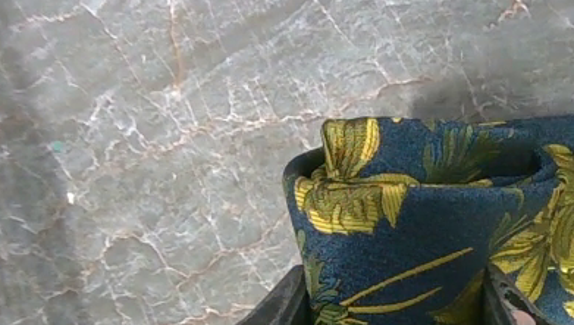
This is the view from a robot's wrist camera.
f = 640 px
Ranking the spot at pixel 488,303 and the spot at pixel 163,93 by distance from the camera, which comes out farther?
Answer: the spot at pixel 163,93
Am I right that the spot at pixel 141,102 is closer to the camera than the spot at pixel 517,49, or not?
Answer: no
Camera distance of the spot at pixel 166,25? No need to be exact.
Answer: 8 inches
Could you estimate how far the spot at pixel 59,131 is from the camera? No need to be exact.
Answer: 9 inches
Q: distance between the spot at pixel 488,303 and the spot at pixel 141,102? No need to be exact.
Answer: 6 inches
